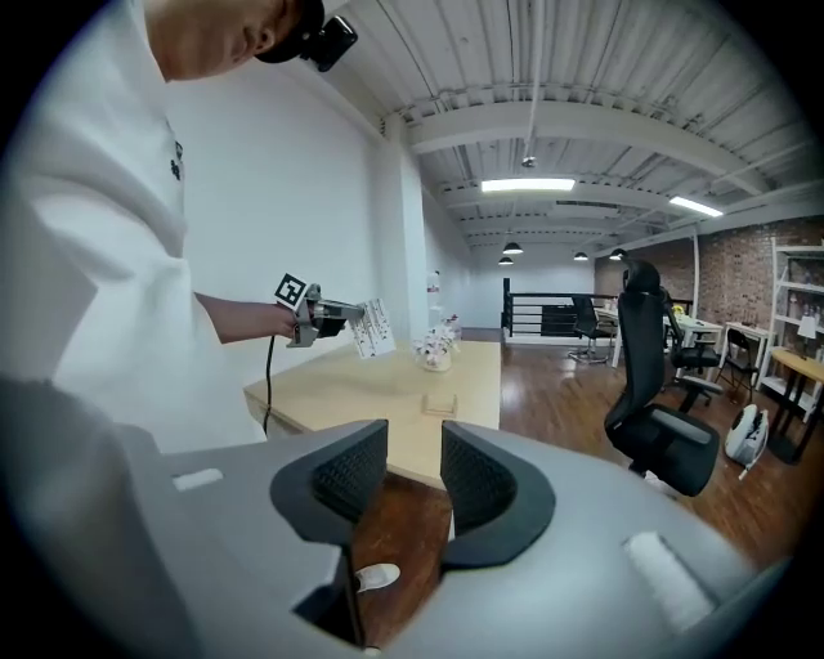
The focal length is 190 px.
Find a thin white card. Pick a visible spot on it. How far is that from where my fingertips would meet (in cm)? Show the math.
Where the fingertips would meet: pixel (402, 418), depth: about 10.7 cm
Thin white card: pixel (374, 332), depth: about 42.8 cm
Forward = object depth - fingertip depth = 42.8 - 10.7 = 32.1 cm
Right of the fingertips: about -8.4 cm
Down from the fingertips: about -4.0 cm
Straight-line distance = sqrt(forward^2 + right^2 + down^2) = sqrt(32.1^2 + (-8.4)^2 + (-4.0)^2) = 33.4 cm
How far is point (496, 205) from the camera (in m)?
3.64
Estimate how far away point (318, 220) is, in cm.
100.9
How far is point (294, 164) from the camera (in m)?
0.79
